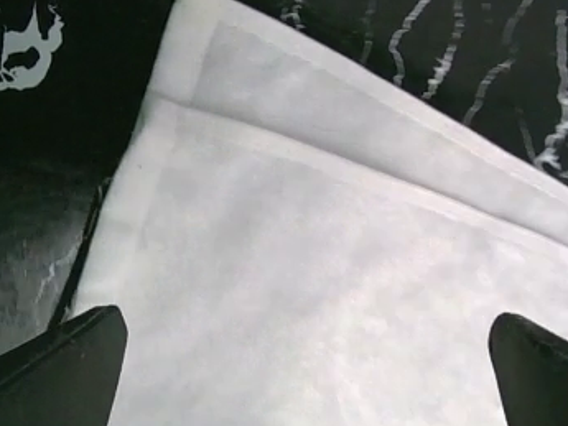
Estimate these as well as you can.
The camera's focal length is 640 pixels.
Q: is the surface at (410,288) closer than 0.17 metres to the camera
a: Yes
b: No
A: b
Q: Tell me how far into the scene the surface at (33,226) sits, measured from the camera.
a: 0.23 metres
b: 0.11 metres
c: 0.47 metres
d: 0.96 metres
A: a
Q: What's the depth of the surface at (354,283) in this frame?
a: 0.16 metres
b: 0.08 metres
c: 0.05 metres
d: 0.29 metres
A: d
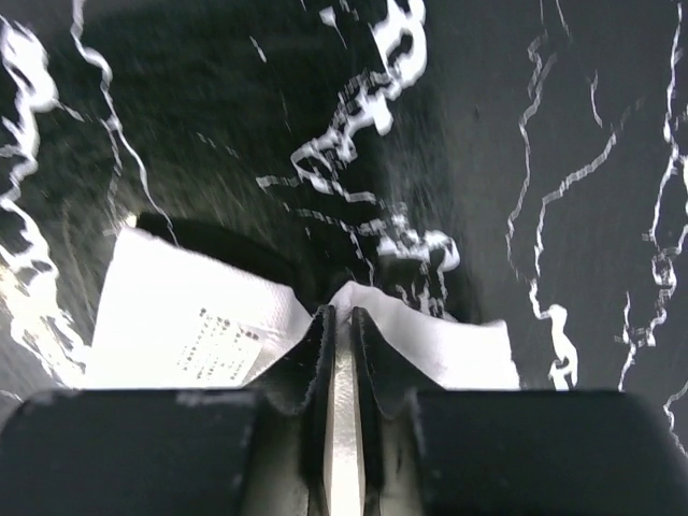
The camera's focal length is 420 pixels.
Q: is the surface at (527,313) closer than 0.072 metres to the camera
a: No
b: Yes
A: a
Q: Tell me how far into the scene the surface at (128,53) sits, measured from the camera.
a: 0.12 metres
b: 0.03 metres
c: 0.05 metres
d: 0.08 metres
A: a
Q: What's the depth of the surface at (120,28) in this frame?
a: 0.11 metres
b: 0.17 metres
c: 0.08 metres
d: 0.05 metres
A: a
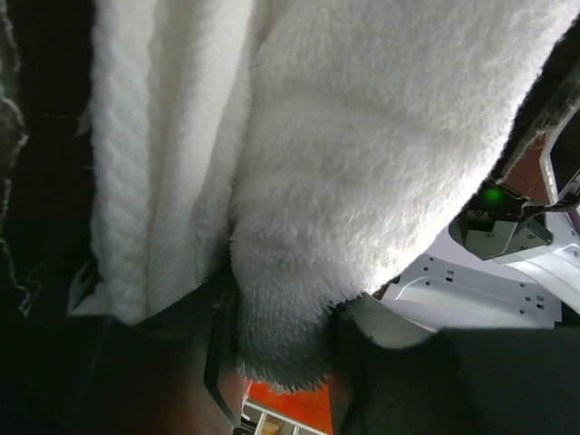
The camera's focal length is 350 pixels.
Q: is the surface at (125,145) closer than 0.063 metres to the camera
a: No
b: Yes
A: a
Q: Tell me how far into the scene the surface at (339,104) sits, measured from the camera.
a: 0.10 metres
b: 0.06 metres
A: a
Q: What's the depth of the surface at (424,196) in this frame?
a: 0.10 metres
b: 0.15 metres
A: a
